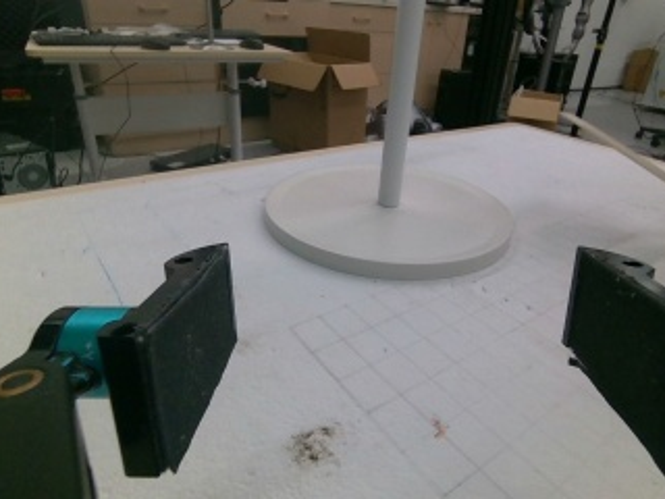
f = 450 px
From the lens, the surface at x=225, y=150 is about 232 cm away.
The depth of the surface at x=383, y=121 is 256 cm.
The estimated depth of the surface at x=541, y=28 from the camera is 320 cm.
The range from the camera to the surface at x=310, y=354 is 24 cm.
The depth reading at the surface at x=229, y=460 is 18 cm.
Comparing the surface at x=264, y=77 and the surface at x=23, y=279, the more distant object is the surface at x=264, y=77.
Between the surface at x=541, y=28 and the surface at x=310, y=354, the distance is 374 cm.
